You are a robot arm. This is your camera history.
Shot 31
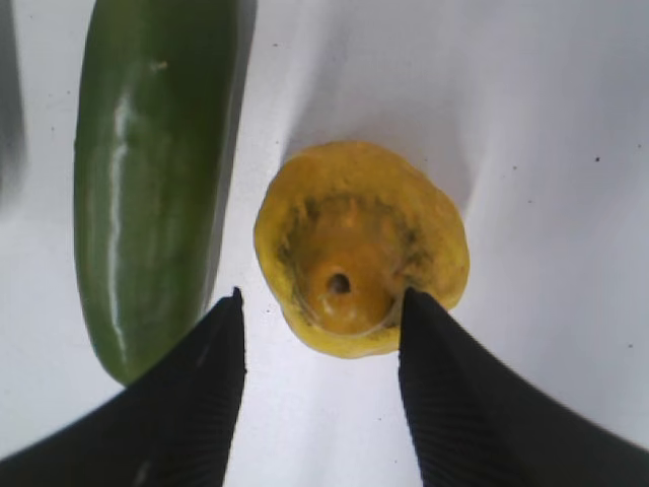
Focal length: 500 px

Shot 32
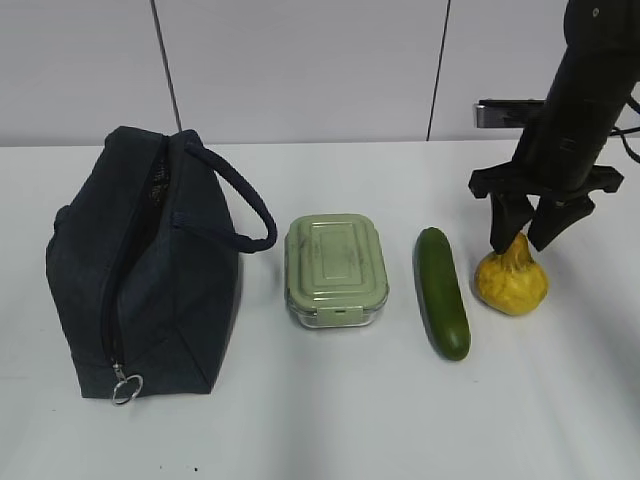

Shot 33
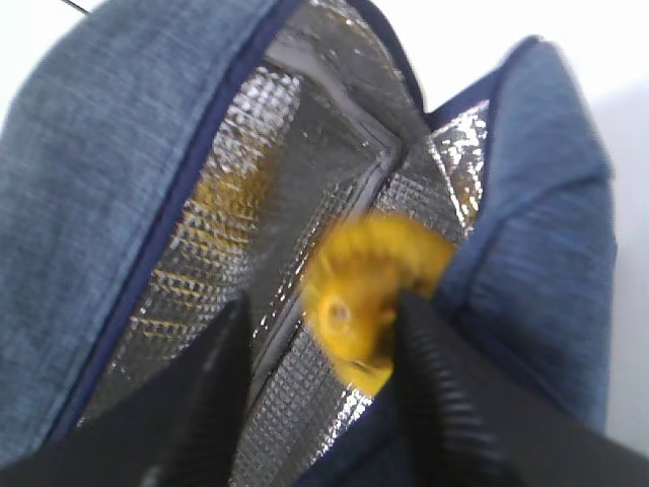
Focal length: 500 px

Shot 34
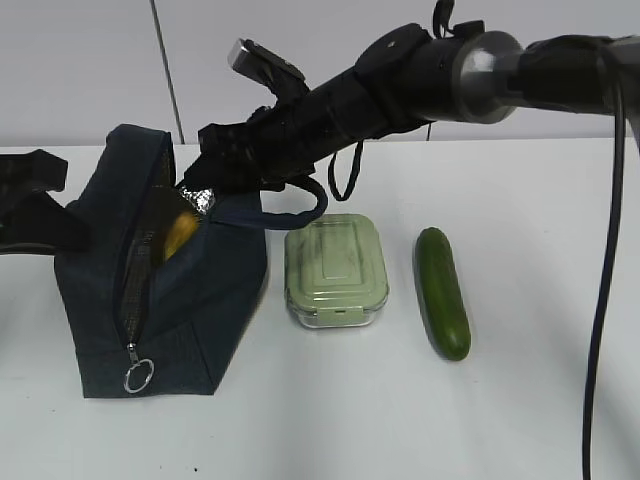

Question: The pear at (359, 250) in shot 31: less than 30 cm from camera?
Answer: yes

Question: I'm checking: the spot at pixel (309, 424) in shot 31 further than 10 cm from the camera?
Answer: yes

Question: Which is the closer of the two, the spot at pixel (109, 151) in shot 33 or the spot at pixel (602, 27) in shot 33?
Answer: spot at pixel (109, 151) in shot 33

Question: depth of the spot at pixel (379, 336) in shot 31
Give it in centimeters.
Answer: 14.0

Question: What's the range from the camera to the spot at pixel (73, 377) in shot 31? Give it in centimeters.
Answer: 24.5

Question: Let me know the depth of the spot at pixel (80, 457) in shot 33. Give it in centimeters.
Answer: 6.2

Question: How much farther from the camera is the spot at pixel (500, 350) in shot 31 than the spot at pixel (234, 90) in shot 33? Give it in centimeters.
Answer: 9.0

